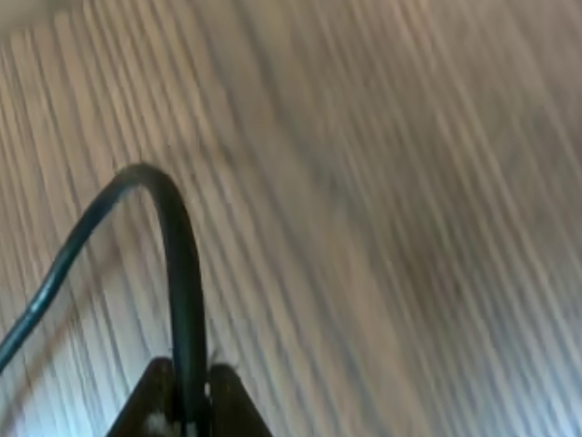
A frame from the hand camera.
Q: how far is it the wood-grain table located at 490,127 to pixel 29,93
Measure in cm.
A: My estimate is 13.9 centimeters.
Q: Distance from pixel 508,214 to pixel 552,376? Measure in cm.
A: Around 3.9 centimeters, point to point.
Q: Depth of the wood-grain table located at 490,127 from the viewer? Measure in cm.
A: About 15.9 centimeters.
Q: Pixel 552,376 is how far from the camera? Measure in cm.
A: Maybe 15.1 centimeters.
